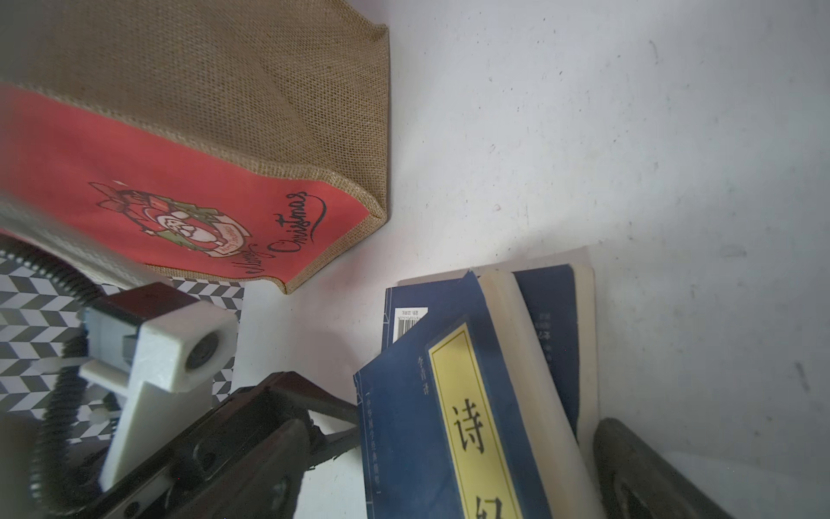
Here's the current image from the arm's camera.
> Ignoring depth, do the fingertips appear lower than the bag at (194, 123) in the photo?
yes
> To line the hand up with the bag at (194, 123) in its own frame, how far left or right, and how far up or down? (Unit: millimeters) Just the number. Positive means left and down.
119, -83
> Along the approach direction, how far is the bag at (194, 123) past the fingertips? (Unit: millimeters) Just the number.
97
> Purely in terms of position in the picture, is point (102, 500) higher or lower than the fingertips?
lower
